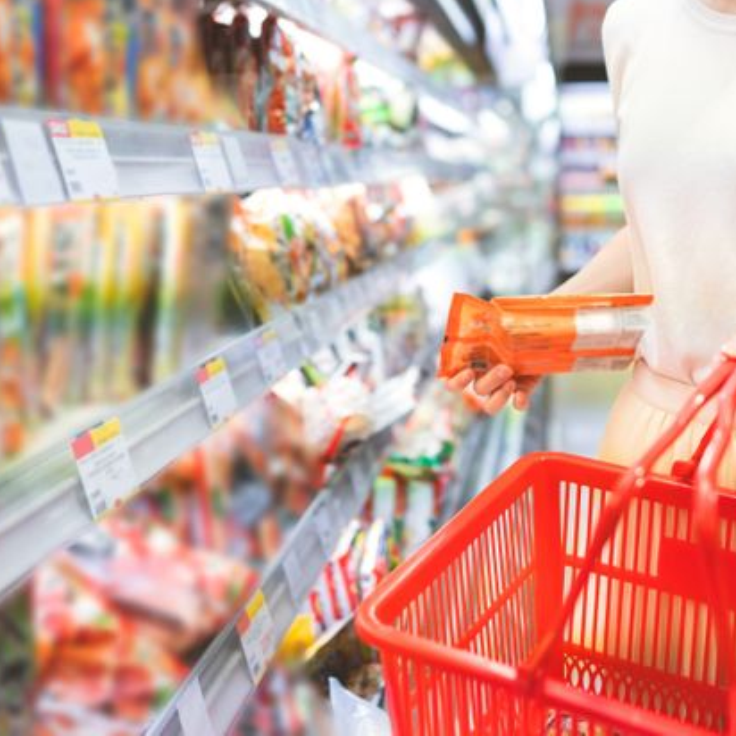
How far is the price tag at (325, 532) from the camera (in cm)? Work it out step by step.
Edges: (318, 497), (329, 559)
Physical span: about 10.9 cm
Apparent span = sqrt((329 - 318)^2 + (559 - 497)^2) = 63 px
Focal length: about 900 px
Depth = focal length * physical span / apparent span = 900 * 10.9 / 63 = 155.7 cm
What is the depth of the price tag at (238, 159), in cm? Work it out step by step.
Edges: (228, 134), (245, 191)
Physical span: about 8.6 cm
Apparent span = sqrt((245 - 228)^2 + (191 - 134)^2) = 59 px
Depth = focal length * physical span / apparent span = 900 * 8.6 / 59 = 131.2 cm
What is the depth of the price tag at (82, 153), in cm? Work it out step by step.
Edges: (70, 118), (95, 199)
Physical span: about 8.1 cm
Apparent span = sqrt((95 - 70)^2 + (199 - 118)^2) = 85 px
Depth = focal length * physical span / apparent span = 900 * 8.1 / 85 = 85.8 cm
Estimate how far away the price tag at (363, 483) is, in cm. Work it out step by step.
Edges: (369, 465), (359, 505)
Physical span: about 8.1 cm
Apparent span = sqrt((369 - 359)^2 + (505 - 465)^2) = 41 px
Depth = focal length * physical span / apparent span = 900 * 8.1 / 41 = 177.8 cm
